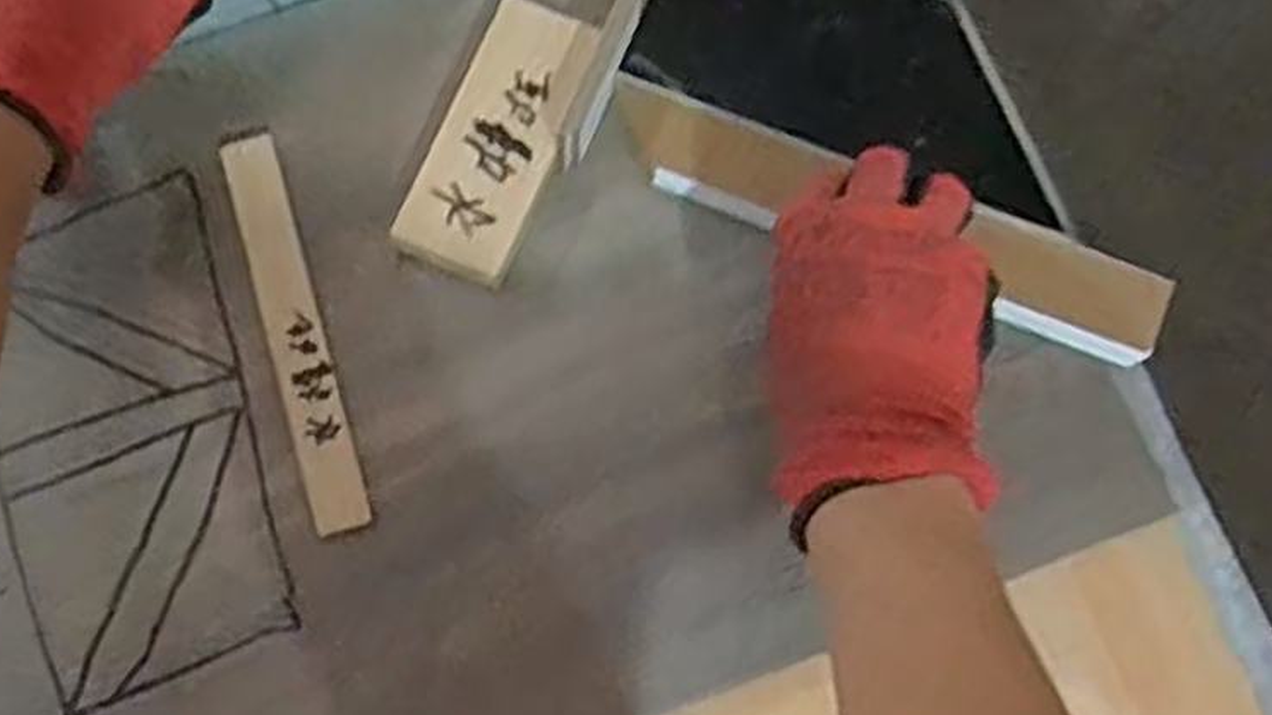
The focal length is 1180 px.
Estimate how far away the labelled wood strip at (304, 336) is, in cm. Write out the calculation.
Edge pixels: (245, 137), (348, 535)
Real size ≈ 17.8 cm
Size in the image = √((348 - 245)² + (535 - 137)²) = 411 px
Distance from the camera = focal length · real size / size in the image = 1180 · 17.8 / 411 = 51.1 cm
